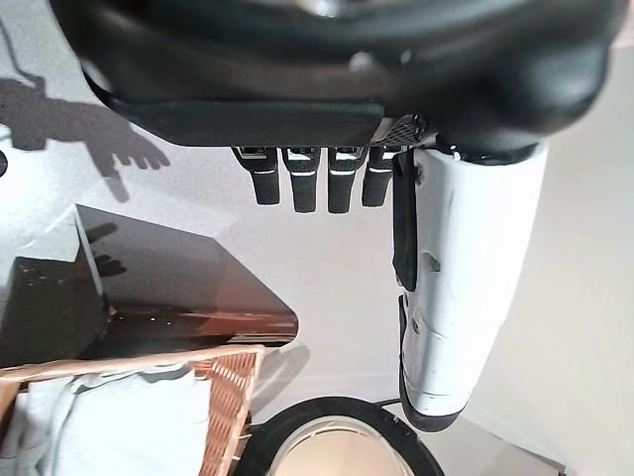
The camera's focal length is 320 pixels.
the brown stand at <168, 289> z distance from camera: 0.40 m
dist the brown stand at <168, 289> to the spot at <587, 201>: 1.49 m
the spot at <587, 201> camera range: 1.23 m
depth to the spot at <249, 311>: 0.44 m
